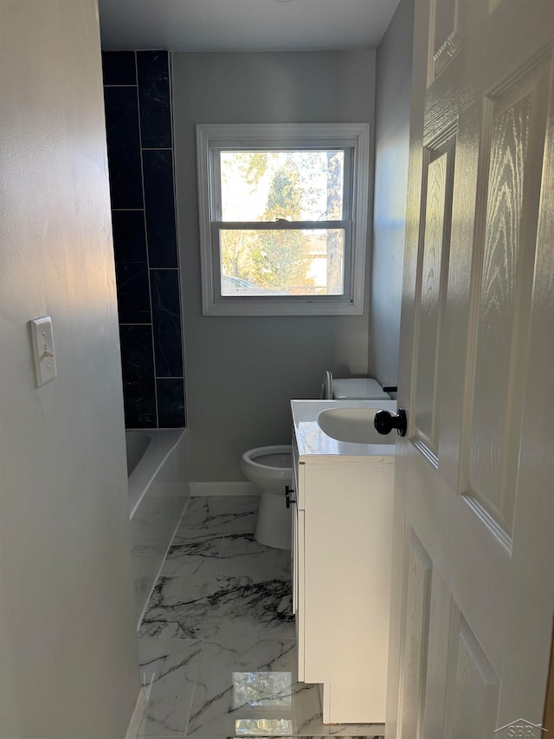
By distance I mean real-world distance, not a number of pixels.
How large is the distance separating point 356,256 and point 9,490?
8.20 feet

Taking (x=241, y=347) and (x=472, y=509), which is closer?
(x=472, y=509)

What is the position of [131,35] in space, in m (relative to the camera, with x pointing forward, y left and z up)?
(2.59, 0.72, 1.64)

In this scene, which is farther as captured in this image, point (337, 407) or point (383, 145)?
point (383, 145)

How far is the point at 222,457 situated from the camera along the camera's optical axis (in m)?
3.27

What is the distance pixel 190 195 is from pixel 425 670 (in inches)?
103

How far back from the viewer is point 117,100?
9.36 feet

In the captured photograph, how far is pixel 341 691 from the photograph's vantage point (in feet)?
5.38

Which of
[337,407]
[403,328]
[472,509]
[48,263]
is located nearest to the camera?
[472,509]

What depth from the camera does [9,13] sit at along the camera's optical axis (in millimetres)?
838

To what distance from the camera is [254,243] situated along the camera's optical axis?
3.06m

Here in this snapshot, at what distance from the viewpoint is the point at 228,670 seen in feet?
6.17

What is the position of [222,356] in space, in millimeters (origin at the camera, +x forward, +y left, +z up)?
(3143, 322, 77)

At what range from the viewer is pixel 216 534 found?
2828 millimetres

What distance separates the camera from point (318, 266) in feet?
10.1

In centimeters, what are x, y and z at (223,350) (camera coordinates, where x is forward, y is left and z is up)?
(314, 32, 11)

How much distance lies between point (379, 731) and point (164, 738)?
663 millimetres

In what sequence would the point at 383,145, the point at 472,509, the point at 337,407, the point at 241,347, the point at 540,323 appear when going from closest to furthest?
1. the point at 540,323
2. the point at 472,509
3. the point at 337,407
4. the point at 383,145
5. the point at 241,347

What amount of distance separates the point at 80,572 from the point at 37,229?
72 cm

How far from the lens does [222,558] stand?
8.50 feet

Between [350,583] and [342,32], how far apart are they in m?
2.49

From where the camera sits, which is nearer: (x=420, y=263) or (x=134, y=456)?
(x=420, y=263)

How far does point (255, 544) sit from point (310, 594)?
1.18 m
